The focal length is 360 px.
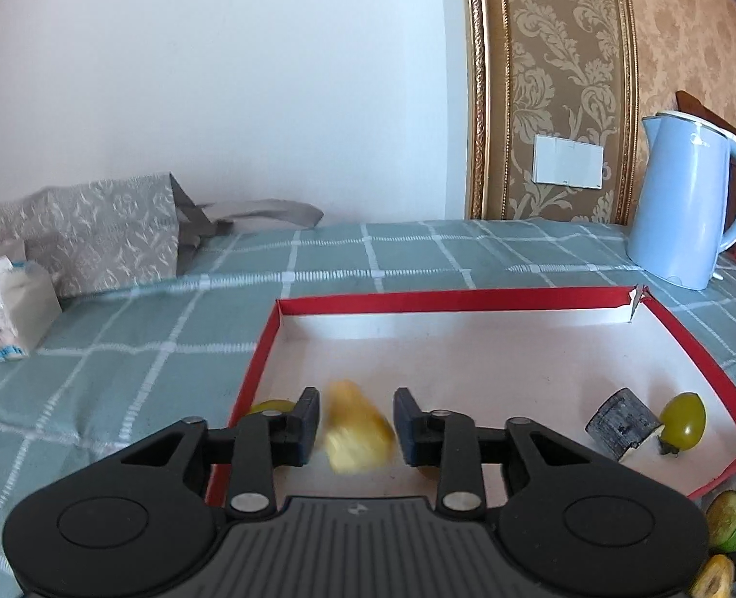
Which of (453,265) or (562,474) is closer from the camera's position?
(562,474)

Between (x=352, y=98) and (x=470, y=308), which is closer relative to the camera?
(x=470, y=308)

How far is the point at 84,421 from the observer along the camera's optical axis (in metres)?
0.18

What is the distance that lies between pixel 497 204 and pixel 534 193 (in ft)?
0.28

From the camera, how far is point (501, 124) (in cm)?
52.9

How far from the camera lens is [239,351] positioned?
0.26m

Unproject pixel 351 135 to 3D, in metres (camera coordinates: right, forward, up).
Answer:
(-0.029, 0.605, 0.293)

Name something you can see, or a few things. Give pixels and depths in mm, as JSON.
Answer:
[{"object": "red box lid", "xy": [457, 297], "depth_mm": 263}, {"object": "grey paper bag", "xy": [95, 234], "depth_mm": 322}]

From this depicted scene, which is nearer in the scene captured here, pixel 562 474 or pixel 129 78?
pixel 562 474

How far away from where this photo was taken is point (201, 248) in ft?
1.45

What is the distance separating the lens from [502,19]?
0.44m

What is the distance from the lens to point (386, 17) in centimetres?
50.4

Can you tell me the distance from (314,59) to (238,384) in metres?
0.57

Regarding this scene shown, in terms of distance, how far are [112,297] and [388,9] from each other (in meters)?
0.63

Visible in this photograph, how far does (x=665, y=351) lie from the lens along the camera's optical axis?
0.22 m

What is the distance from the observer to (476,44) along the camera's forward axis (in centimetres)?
45.6

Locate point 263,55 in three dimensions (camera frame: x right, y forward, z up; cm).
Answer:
(-18.0, 51.2, 43.1)

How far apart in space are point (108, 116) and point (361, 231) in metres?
0.56
